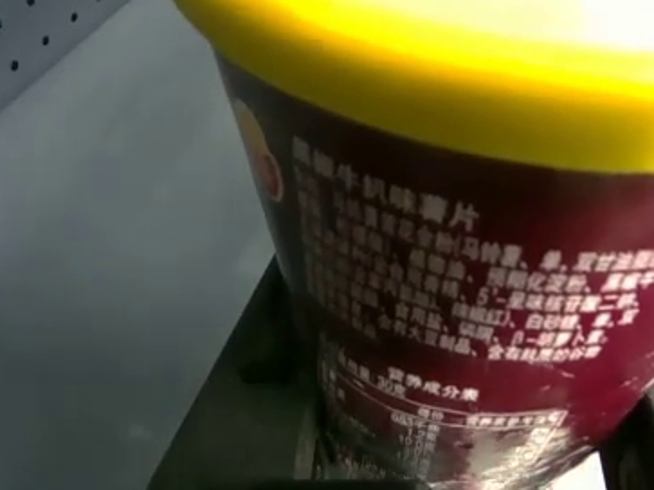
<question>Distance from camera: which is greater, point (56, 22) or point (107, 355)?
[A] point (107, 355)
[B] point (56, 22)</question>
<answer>B</answer>
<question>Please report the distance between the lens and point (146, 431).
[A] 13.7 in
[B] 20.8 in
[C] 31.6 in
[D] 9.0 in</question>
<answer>D</answer>
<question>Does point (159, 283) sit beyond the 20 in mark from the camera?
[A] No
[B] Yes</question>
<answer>A</answer>
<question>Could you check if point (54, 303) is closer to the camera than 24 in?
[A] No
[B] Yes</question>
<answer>B</answer>
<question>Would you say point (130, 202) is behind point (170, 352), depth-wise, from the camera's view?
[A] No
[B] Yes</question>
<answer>B</answer>
